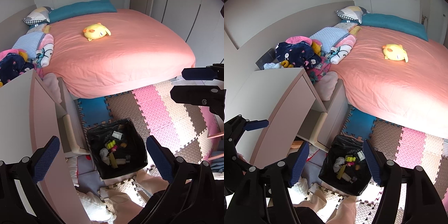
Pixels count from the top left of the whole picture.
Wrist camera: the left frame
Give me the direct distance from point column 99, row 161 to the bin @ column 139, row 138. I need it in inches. About 12.0 inches
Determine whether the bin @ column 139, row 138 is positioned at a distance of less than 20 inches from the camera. No
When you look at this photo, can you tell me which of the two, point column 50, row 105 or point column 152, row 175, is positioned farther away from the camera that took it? Point column 152, row 175
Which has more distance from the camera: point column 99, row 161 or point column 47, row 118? Point column 99, row 161
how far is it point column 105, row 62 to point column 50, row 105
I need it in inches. About 19.1 inches
